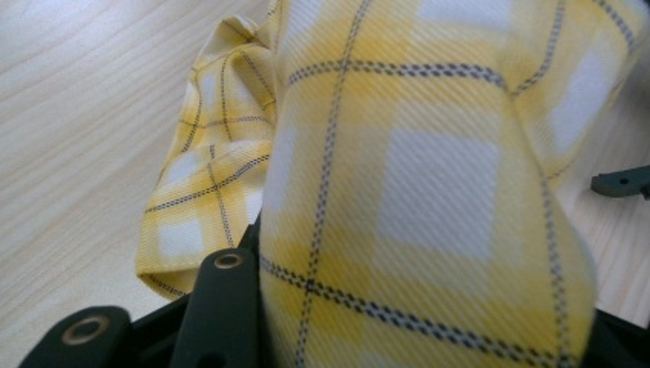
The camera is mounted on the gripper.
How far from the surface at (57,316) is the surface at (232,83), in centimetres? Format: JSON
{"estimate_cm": 11.3}

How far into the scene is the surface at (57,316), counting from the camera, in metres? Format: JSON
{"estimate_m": 0.127}

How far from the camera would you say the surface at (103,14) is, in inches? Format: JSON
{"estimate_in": 7.0}

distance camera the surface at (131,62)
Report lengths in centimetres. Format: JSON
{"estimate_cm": 17.1}

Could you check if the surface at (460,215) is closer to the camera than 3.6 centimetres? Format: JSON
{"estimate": false}

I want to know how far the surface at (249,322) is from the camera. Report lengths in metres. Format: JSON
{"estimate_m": 0.062}

